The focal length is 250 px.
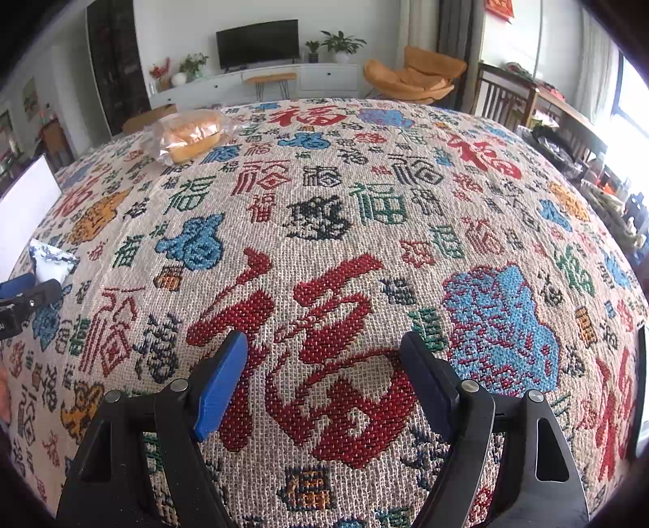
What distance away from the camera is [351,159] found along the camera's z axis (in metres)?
0.237

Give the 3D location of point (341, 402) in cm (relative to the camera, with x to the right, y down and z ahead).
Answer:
(0.9, 6.0, 10.2)

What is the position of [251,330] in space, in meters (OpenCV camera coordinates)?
(-0.037, 0.032, 0.126)

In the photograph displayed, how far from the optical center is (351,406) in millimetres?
101

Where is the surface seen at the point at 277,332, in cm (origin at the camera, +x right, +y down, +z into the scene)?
(-2.3, 3.2, 12.5)

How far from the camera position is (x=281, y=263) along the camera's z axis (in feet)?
0.501

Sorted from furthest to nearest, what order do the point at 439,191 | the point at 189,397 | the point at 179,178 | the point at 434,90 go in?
the point at 434,90 > the point at 179,178 > the point at 439,191 > the point at 189,397

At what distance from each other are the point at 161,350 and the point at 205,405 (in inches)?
2.98

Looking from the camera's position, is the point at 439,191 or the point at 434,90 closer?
the point at 439,191

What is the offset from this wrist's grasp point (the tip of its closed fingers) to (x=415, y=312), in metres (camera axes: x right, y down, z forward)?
(0.051, -0.013, 0.002)

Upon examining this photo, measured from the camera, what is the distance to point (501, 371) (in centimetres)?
10.3

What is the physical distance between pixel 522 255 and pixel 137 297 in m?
0.290

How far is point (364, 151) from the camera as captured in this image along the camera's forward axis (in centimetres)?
24.7

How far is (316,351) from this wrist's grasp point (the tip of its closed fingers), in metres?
0.012

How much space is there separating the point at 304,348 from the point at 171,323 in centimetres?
8.0

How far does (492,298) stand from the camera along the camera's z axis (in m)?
0.132

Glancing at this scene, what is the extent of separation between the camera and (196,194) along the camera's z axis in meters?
0.205

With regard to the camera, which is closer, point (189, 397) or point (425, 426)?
point (189, 397)

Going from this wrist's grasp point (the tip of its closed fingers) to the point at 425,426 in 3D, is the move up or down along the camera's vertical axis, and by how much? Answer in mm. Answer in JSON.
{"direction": "down", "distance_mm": 36}

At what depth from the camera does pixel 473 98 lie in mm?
1487

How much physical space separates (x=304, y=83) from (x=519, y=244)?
2612mm

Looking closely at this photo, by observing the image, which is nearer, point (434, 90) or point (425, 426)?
point (425, 426)

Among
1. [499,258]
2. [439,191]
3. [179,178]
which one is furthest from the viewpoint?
[179,178]

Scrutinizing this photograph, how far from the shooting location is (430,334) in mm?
122

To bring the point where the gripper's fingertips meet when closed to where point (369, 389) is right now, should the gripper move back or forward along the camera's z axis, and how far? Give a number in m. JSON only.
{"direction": "back", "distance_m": 0.024}

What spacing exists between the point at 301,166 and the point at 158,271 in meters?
0.158

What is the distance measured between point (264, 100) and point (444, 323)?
2.727 meters
